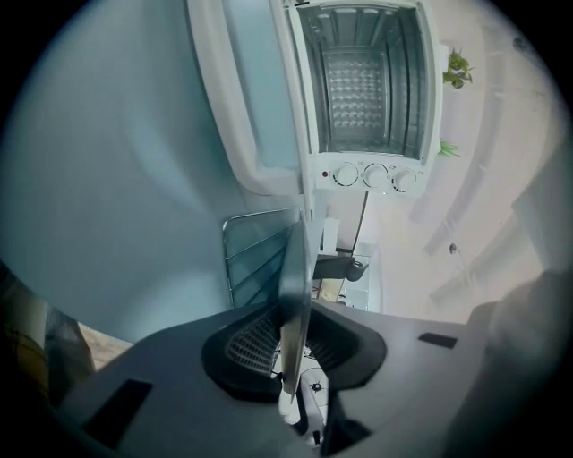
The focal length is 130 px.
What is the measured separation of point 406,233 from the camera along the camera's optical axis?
3.35 meters

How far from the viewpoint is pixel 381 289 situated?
2.78 m

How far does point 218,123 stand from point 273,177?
50mm

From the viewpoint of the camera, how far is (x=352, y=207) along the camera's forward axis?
847mm

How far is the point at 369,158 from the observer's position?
223mm

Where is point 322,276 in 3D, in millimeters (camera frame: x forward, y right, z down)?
(1281, 336, 446)

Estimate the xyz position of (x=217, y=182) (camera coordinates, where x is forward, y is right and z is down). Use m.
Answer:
(0.092, -0.054, -0.037)

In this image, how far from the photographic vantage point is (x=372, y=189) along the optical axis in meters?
0.26

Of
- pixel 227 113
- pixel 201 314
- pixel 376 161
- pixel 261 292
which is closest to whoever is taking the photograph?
pixel 227 113

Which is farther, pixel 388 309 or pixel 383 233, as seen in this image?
pixel 383 233

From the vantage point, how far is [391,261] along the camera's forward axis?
3.10 metres

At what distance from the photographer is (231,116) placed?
2.46 inches

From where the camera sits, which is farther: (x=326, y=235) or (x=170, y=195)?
(x=326, y=235)

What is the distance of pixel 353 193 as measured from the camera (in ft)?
2.55

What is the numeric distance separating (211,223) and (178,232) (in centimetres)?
2.6

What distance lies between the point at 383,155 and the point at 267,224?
26.0 centimetres

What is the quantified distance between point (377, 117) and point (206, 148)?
0.51 meters
